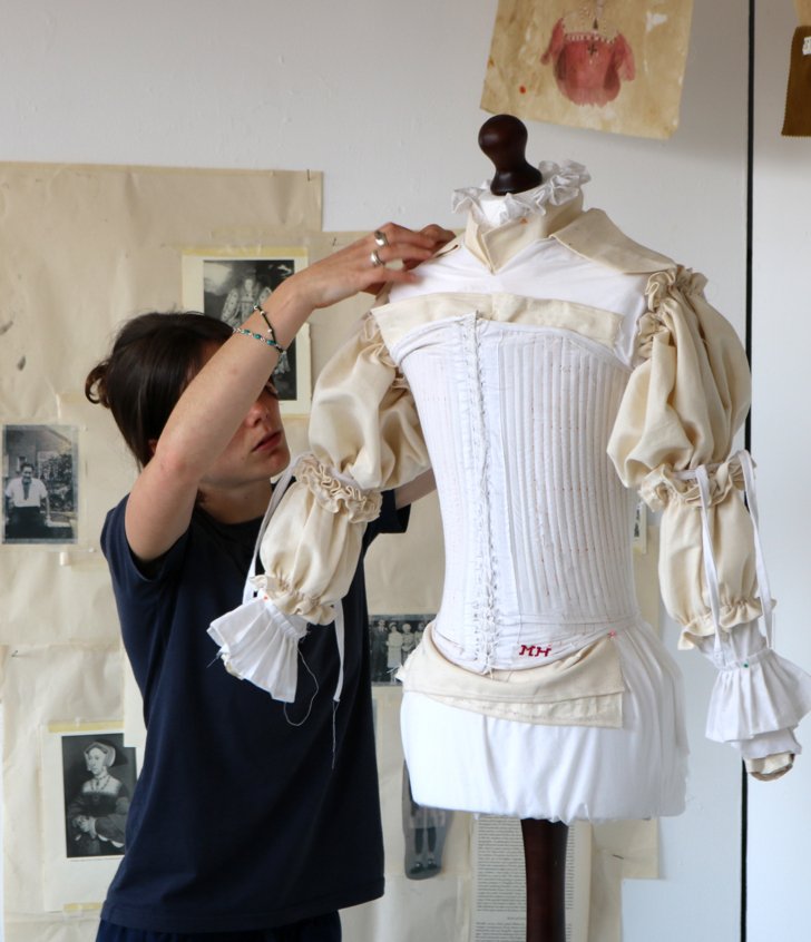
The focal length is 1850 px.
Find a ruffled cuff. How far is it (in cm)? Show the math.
Pixel: (261, 646)
Edges: (234, 609), (294, 699)
Size in pixels = √((294 - 234)² + (699 - 609)²) = 108 px
Actual size ≈ 14.1 cm
Distance from the camera = focal length · actual size / size in pixels = 1850 · 14.1 / 108 = 241.5 cm
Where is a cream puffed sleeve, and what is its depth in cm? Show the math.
Pixel: (326, 510)
Edges: (256, 684), (373, 316)
Size in pixels = √((373 - 256)² + (684 - 316)²) = 386 px
Actual size ≈ 50.6 cm
Distance from the camera = focal length · actual size / size in pixels = 1850 · 50.6 / 386 = 242.5 cm
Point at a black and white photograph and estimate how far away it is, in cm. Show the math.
Pixel: (240, 301)
Edges: (213, 255), (309, 409)
Size in pixels = √((309 - 213)² + (409 - 255)²) = 181 px
Actual size ≈ 31.8 cm
Distance from the camera = focal length · actual size / size in pixels = 1850 · 31.8 / 181 = 325.0 cm
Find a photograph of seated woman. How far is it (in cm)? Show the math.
Pixel: (98, 806)
Edges: (93, 856), (106, 742)
Size in pixels = √((106 - 93)² + (856 - 742)²) = 115 px
Actual size ≈ 20.2 cm
Distance from the camera = focal length · actual size / size in pixels = 1850 · 20.2 / 115 = 325.0 cm
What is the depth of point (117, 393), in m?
2.69
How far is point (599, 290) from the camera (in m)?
2.30
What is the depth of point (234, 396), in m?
2.42
